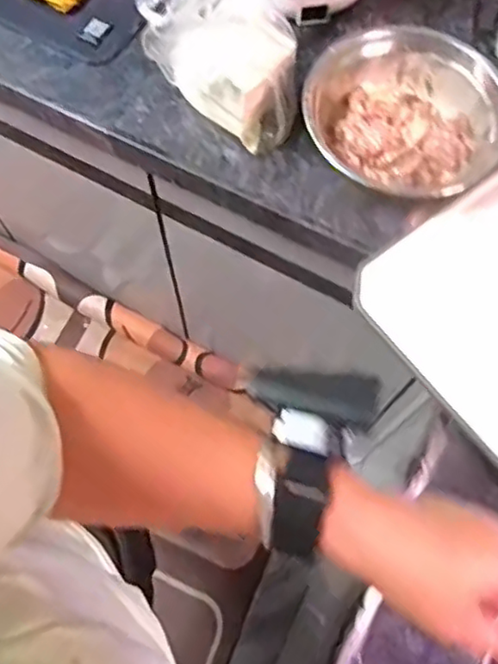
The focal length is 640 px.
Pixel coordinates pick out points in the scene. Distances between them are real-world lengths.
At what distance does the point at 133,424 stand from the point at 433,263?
1.139ft

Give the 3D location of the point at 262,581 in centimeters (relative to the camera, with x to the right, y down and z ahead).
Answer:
(2.2, 42.0, 115.4)

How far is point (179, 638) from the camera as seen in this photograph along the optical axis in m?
1.136

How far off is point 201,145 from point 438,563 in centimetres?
42.6

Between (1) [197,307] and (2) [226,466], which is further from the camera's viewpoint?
(1) [197,307]

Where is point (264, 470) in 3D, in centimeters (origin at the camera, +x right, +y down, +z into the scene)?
(0.8, 6.8, 33.1)

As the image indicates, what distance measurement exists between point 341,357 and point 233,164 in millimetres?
696

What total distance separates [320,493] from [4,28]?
59.9cm

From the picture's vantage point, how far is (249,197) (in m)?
0.598

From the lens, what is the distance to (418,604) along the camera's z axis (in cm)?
32.6

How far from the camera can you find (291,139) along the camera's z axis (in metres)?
0.616

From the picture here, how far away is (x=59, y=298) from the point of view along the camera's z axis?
131.4 cm

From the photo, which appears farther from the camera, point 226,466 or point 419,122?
point 419,122

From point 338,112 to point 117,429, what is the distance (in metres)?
0.410

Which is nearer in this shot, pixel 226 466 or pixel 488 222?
pixel 226 466

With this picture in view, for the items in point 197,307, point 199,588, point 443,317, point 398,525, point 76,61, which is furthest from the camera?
point 197,307

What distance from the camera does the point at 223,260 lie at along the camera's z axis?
1286 mm

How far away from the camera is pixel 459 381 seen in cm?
57.1

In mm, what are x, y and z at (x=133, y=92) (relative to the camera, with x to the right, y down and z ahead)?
(-118, -244, 631)

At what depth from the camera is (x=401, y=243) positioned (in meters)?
0.564

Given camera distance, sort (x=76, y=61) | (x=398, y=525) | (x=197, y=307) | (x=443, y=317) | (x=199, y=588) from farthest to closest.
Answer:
(x=197, y=307) > (x=199, y=588) > (x=76, y=61) > (x=443, y=317) > (x=398, y=525)

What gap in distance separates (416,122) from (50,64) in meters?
0.379

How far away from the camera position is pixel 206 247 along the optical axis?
1280mm
